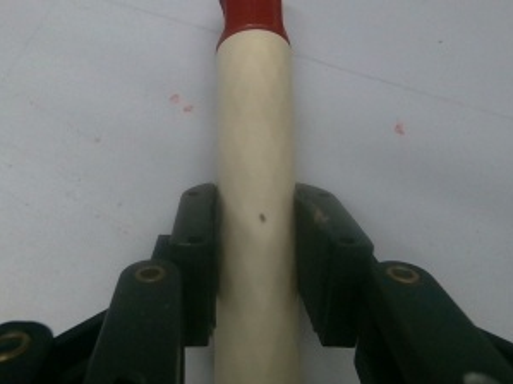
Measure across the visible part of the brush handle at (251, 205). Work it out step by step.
Physical span ≈ 1.7 cm
Endpoints: (222, 205), (292, 205)
Apparent span = 292 - 222 = 70 px
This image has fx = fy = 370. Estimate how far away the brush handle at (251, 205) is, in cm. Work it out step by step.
Distance = focal length × physical span / apparent span = 370 × 1.7 / 70 = 9.0 cm
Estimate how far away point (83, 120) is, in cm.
12.9
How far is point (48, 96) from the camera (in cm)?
13.2
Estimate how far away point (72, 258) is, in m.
0.11
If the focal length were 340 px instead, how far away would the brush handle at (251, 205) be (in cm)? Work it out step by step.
Distance = focal length × physical span / apparent span = 340 × 1.7 / 70 = 8.3 cm
